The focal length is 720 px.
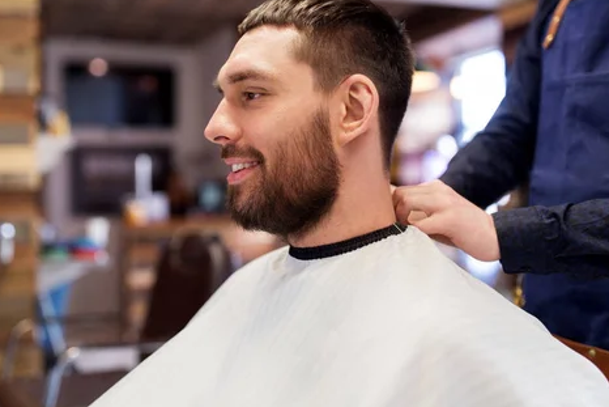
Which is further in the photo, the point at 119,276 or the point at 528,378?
the point at 119,276

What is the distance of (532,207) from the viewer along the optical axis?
1.09 m

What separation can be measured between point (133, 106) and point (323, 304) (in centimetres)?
770

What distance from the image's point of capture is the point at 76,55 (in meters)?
8.10

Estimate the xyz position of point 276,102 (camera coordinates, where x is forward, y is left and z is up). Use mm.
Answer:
(1078, 42, 150)

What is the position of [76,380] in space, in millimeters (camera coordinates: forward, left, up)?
(2580, 816, -631)

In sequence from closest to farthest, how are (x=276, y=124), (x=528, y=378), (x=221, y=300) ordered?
(x=528, y=378), (x=276, y=124), (x=221, y=300)

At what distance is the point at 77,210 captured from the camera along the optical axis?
798cm

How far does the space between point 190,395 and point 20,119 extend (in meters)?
2.42

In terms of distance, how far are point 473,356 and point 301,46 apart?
20.4 inches

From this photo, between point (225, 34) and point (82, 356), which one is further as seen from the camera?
point (225, 34)

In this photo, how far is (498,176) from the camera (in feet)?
4.46

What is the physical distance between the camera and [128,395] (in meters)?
1.15

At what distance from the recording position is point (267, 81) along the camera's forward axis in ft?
3.53

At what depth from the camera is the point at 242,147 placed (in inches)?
43.3

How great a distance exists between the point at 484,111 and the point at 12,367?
4994 millimetres

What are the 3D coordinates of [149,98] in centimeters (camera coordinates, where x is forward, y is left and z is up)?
(850, 183, 124)

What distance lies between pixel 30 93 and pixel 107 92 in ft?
17.0

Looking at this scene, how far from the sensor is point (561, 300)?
121 cm

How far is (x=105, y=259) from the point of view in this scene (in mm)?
3848

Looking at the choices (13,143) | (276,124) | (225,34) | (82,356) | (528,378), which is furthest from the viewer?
(225,34)

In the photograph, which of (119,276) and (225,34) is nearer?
(119,276)

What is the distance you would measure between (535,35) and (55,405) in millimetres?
1760
